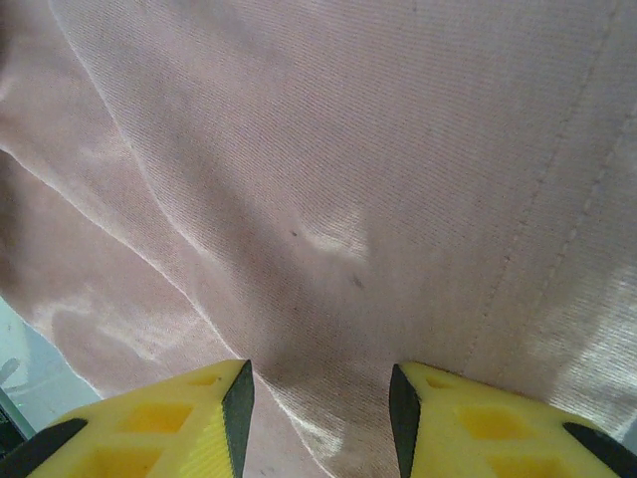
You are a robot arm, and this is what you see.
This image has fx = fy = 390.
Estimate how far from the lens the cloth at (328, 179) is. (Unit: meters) Depth: 0.095 m.
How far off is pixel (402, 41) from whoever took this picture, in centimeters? Pixel (402, 41) sits about 8.0 cm away.
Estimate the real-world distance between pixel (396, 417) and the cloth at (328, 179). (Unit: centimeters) Just about 5.7 cm.
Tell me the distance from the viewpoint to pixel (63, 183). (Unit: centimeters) About 16.3 cm.
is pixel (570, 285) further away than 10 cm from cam Nope
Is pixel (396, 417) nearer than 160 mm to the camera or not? Yep
